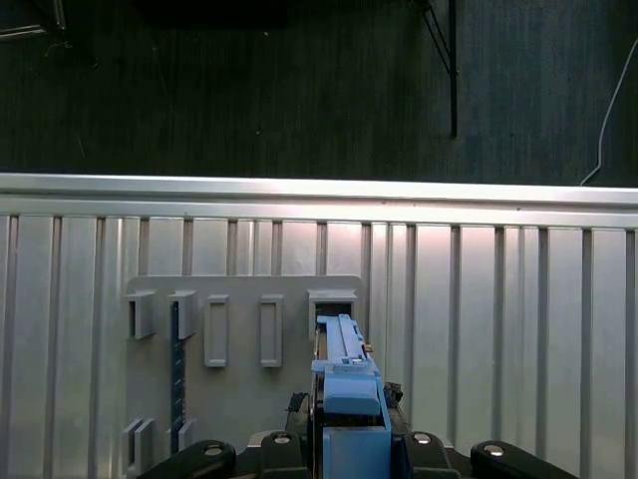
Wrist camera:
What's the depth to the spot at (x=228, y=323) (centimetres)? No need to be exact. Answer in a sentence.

From the lens, the spot at (x=228, y=323) is about 34 centimetres away.

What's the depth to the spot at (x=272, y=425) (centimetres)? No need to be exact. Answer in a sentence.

From the lens, the spot at (x=272, y=425) is about 34 centimetres away.

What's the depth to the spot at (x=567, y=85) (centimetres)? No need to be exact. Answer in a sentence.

From the lens, the spot at (x=567, y=85) is about 121 centimetres away.

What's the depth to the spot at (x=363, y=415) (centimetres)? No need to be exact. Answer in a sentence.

From the lens, the spot at (x=363, y=415) is about 13 centimetres away.

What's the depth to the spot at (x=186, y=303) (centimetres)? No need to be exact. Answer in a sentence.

From the lens, the spot at (x=186, y=303) is about 32 centimetres away.

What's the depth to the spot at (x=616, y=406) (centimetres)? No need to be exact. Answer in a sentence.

From the lens, the spot at (x=616, y=406) is about 35 centimetres away.

